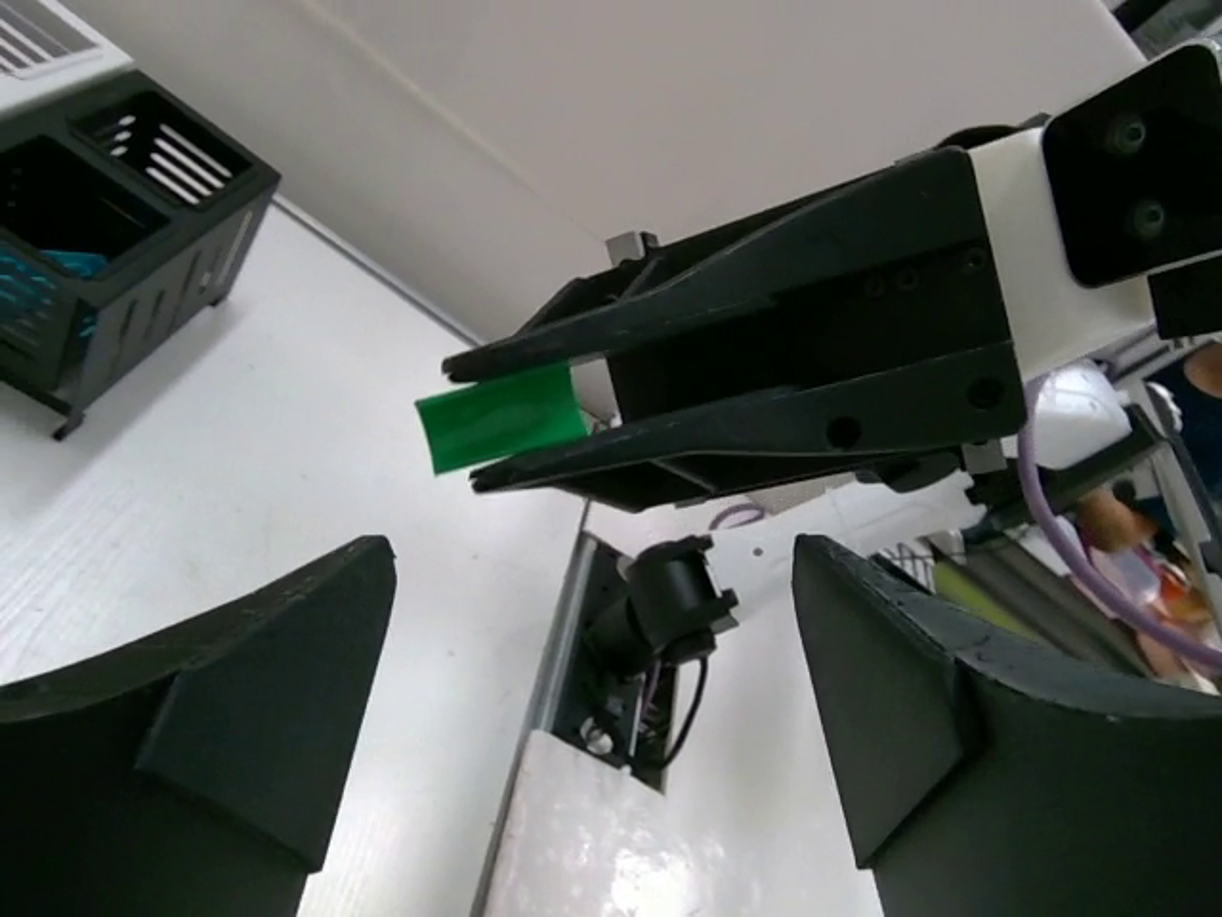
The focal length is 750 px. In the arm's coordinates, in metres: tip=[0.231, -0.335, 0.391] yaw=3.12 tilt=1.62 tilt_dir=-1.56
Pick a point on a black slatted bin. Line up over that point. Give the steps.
Black slatted bin: pixel (134, 201)
Where the gripper would land: (158, 907)
Gap right in the image ≈ -0.165 m
Gap up in the image ≈ 0.322 m
Image right, in the arm's axes = (cos(yaw), sin(yaw)) = (cos(3.12), sin(3.12)) = (-1.000, 0.022)
Image up, in the arm's axes = (-sin(yaw), cos(yaw)) = (-0.022, -1.000)
Move = gap right × image right + gap up × image up = -0.165 × (-1.000, 0.022) + 0.322 × (-0.022, -1.000) = (0.158, -0.326) m
New position = tip + move = (0.231, -0.335) + (0.158, -0.326) = (0.389, -0.661) m
Distance to move = √(0.158² + (-0.326)²) = 0.362 m
Already lined up (within 0.02 m)? 0.362 ≥ 0.02, so no
